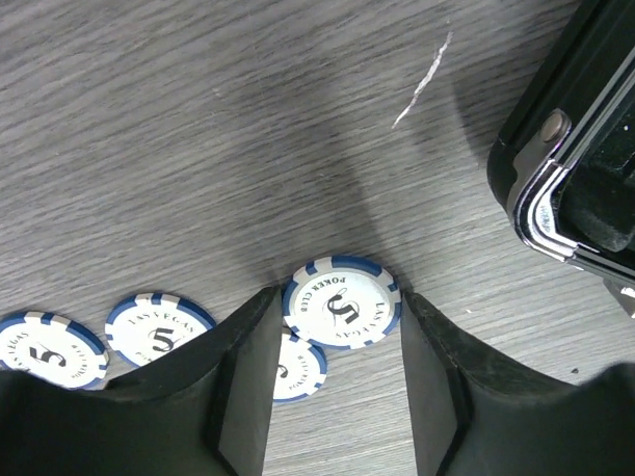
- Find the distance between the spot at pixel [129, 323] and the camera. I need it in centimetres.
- About 15.8 centimetres.
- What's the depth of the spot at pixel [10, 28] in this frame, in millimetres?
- About 109 millimetres.
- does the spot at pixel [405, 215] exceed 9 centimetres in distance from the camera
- Yes.
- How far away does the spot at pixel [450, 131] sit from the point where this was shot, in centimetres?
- About 11.6 centimetres.
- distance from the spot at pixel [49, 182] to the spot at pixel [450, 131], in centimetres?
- About 11.2 centimetres.
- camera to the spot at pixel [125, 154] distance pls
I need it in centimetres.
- About 12.5 centimetres.
